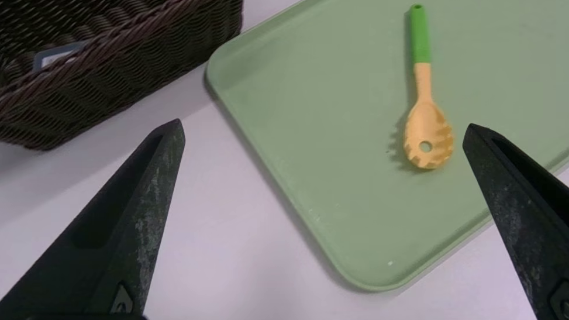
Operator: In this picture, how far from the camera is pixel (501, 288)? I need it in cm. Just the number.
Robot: 24.9
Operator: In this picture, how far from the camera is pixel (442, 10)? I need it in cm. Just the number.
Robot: 35.6
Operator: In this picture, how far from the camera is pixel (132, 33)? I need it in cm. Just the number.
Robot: 26.9
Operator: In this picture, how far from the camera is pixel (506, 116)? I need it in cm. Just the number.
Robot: 29.8
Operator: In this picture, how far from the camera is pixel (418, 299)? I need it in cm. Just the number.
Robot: 25.4
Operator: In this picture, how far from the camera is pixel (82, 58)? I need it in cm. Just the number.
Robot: 26.4
